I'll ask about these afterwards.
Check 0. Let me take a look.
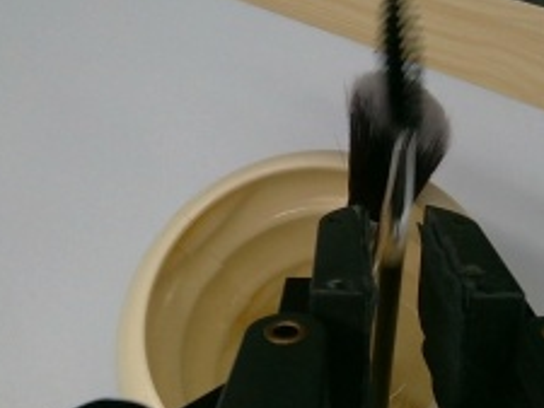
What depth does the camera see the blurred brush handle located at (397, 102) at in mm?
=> 95 millimetres.
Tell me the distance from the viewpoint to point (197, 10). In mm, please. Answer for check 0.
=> I'd estimate 353 millimetres.
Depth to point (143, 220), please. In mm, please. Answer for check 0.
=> Somewhere near 276 millimetres.
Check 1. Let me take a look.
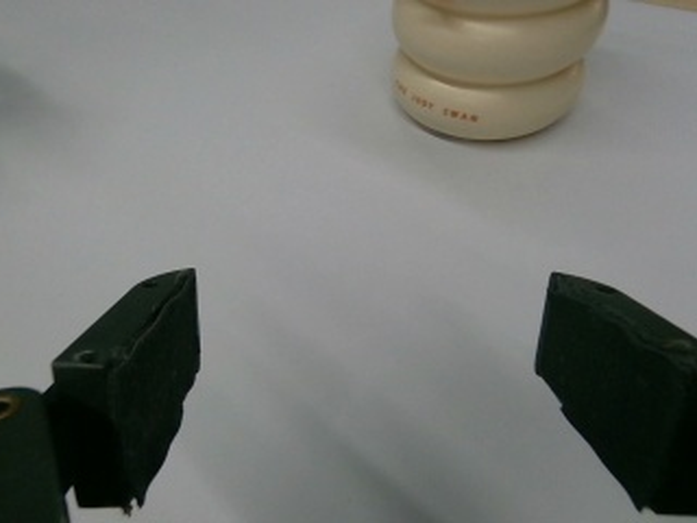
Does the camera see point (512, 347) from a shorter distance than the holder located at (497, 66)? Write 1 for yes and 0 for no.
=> 1
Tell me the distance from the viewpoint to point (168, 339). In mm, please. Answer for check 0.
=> Close to 145 millimetres.
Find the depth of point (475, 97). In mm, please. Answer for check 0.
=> Its depth is about 266 millimetres.
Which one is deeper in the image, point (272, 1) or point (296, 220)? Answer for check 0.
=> That's point (272, 1).
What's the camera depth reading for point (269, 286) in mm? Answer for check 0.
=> Around 191 millimetres.
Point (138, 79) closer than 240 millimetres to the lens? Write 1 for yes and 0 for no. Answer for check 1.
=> 0
